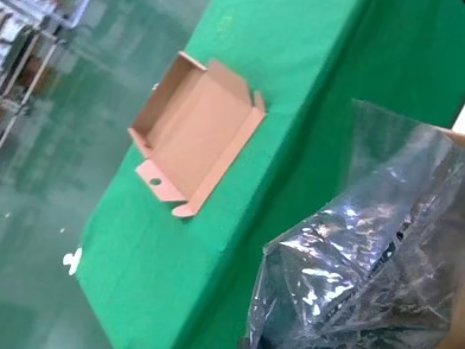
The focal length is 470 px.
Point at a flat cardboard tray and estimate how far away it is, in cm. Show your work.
Pixel: (196, 133)
Edge pixels: (149, 189), (231, 72)
Apparent size = √((231 - 149)² + (189 - 72)²) = 143 px
True size ≈ 29.5 cm
Distance = focal length · true size / apparent size = 470 · 29.5 / 143 = 97.0 cm
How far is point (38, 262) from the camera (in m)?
3.954
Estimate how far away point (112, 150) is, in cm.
385.6
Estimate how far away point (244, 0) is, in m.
1.124
